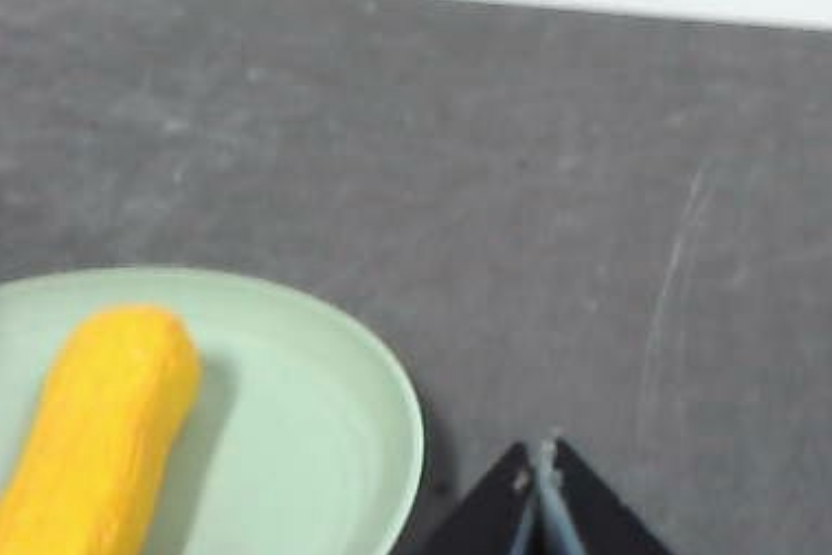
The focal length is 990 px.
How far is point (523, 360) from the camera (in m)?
0.38
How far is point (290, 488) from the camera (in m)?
0.31
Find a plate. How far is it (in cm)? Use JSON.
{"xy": [336, 479], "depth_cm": 31.1}
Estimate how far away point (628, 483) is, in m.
0.33
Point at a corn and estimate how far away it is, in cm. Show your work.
Position in the image: (86, 488)
Opposite edges: (13, 469), (147, 525)
Size in the image = √((147 − 13)² + (525 − 469)²) = 145 px
Physical size ≈ 3.7 cm
Depth = focal length × physical size ÷ size in the image = 990 × 3.7 ÷ 145 = 25.3 cm
